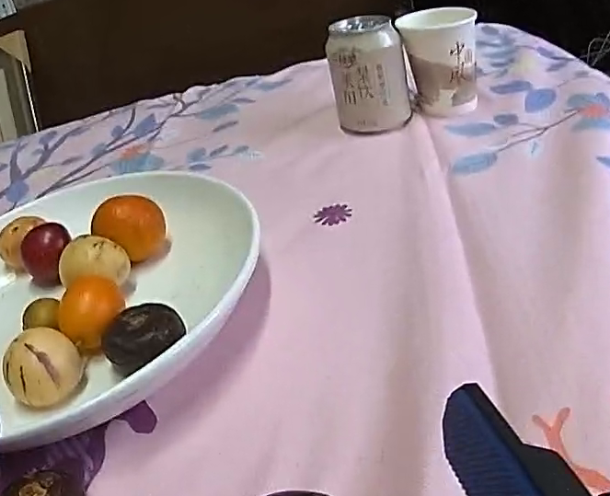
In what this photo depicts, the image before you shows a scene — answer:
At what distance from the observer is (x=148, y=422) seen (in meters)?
0.245

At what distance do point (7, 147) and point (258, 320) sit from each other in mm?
516

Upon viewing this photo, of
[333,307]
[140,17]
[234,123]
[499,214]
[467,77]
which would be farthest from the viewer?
[140,17]

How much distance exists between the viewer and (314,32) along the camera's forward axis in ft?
3.768

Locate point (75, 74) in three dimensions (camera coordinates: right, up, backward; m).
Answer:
(-0.504, 0.389, -1.152)

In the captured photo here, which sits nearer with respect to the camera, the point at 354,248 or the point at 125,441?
the point at 125,441

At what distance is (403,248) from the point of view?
0.328m

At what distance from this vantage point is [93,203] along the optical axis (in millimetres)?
406

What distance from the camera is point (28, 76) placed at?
1.128 m

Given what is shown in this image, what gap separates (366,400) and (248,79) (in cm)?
49.6

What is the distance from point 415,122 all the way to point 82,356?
0.332 meters

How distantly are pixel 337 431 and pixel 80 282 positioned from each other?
154mm

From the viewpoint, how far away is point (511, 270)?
0.934ft

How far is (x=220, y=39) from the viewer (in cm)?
114.5

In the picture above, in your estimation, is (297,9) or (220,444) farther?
(297,9)

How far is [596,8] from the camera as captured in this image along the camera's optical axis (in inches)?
40.86

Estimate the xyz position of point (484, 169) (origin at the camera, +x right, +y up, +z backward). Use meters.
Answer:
(0.127, 0.054, -0.383)

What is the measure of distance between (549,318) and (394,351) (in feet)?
0.246

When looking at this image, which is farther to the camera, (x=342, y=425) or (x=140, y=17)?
(x=140, y=17)

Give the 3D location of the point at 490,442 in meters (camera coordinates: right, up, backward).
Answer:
(0.035, -0.035, -0.096)

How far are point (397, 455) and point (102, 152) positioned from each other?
45.7 centimetres

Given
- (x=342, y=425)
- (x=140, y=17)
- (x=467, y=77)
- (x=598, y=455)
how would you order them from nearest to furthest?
1. (x=598, y=455)
2. (x=342, y=425)
3. (x=467, y=77)
4. (x=140, y=17)

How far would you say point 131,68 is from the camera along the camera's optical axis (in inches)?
45.55
